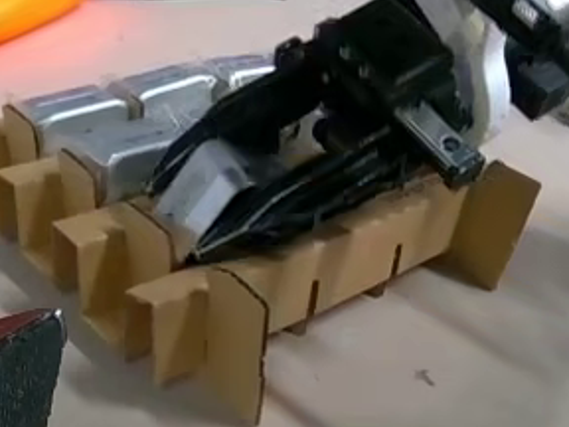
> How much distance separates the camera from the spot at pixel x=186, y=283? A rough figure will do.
23 centimetres
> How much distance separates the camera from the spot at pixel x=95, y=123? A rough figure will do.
31 centimetres
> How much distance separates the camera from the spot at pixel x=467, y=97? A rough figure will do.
26 centimetres
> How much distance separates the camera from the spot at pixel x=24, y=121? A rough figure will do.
30 centimetres
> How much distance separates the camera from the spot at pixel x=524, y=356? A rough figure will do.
28 centimetres
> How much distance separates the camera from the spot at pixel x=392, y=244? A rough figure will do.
29 centimetres
